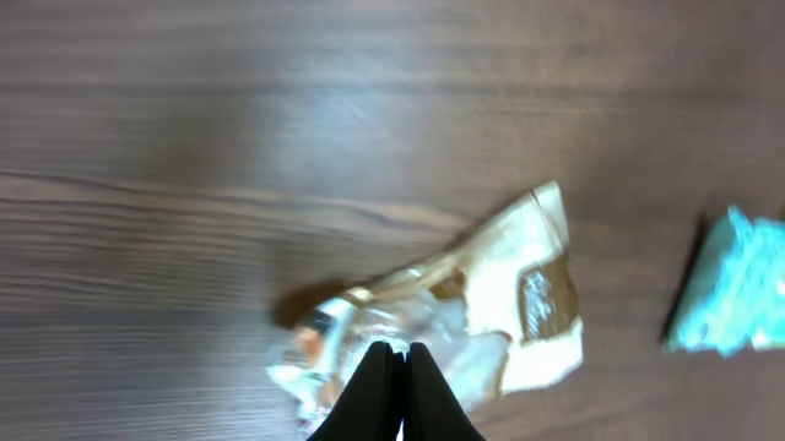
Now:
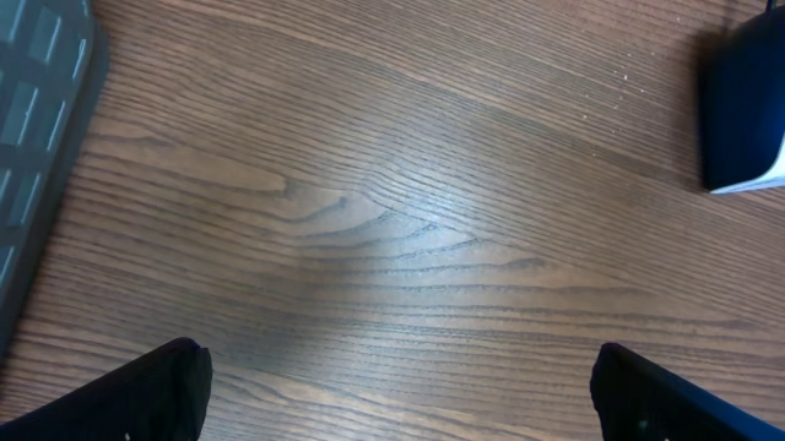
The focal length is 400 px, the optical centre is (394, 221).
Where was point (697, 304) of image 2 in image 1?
[534, 29]
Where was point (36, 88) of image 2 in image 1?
out of view
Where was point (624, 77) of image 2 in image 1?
out of view
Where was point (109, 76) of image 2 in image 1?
out of view
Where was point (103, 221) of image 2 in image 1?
out of view
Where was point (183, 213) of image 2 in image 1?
out of view
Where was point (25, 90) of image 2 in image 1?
out of view
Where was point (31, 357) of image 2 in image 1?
out of view
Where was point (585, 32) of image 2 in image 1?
out of view
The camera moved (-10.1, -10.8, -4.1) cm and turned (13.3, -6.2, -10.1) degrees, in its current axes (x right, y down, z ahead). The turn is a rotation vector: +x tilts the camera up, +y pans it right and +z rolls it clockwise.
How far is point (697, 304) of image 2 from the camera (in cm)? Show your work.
In image 1: (534, 29)
Lens distortion: small
With the camera's turn undone = (534, 29) rotated by (-13.3, 6.2, 10.1) degrees = (596, 157)
Shift in y = 157 − 304 = -147 px
Pixels from centre = 157 − 221 = -64 px
Depth = (focal length × move down − pixels from centre × move ahead) ÷ shift = (400 × (-10.8) − (-64) × (-4.1)) ÷ (-147) = (-4320 − 262.4) ÷ (-147) = -4582.4 ÷ (-147) = 31.2 cm
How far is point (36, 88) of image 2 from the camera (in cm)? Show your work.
In image 1: out of view, so can't triangulate
Depth ≈ 16.6 cm
